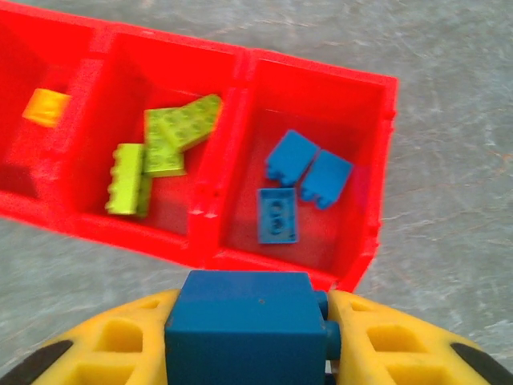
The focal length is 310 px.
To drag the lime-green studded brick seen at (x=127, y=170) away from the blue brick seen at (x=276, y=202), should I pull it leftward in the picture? yes
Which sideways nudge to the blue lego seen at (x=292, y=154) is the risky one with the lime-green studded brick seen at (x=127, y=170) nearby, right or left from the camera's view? left
